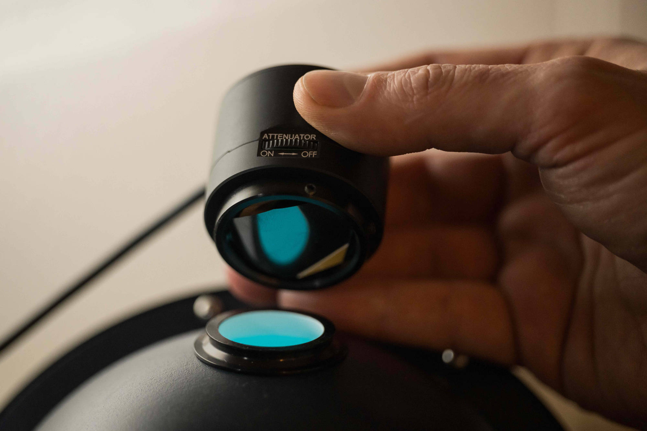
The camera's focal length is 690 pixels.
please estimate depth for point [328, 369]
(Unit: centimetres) 17 centimetres
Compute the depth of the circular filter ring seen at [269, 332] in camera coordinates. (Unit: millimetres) 181 millimetres
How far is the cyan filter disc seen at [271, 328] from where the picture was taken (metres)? 0.18 metres
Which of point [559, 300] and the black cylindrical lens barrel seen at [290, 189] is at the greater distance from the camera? point [559, 300]
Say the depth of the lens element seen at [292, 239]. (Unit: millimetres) 184 millimetres
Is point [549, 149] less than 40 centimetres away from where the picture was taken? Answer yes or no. yes
